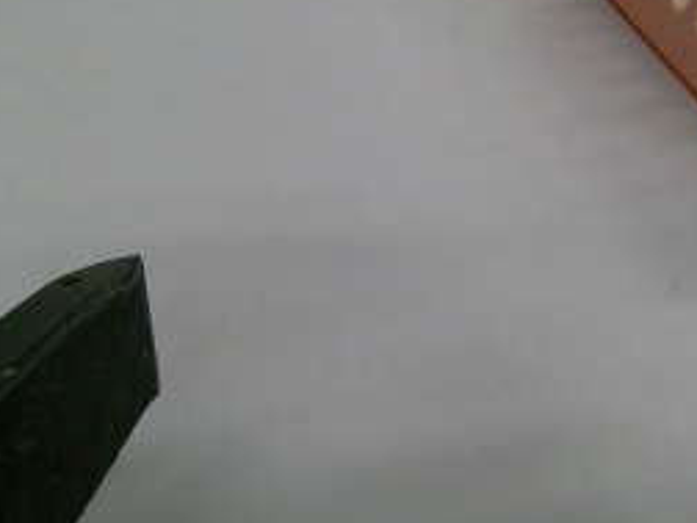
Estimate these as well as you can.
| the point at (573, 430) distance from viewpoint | 124 mm |
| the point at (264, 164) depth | 166 mm |
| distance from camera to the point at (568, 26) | 220 mm |
